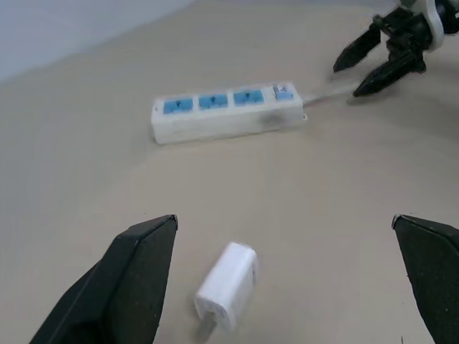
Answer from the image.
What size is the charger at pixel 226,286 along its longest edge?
About 6.8 cm.
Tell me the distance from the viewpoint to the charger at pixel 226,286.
About 19.5 cm.
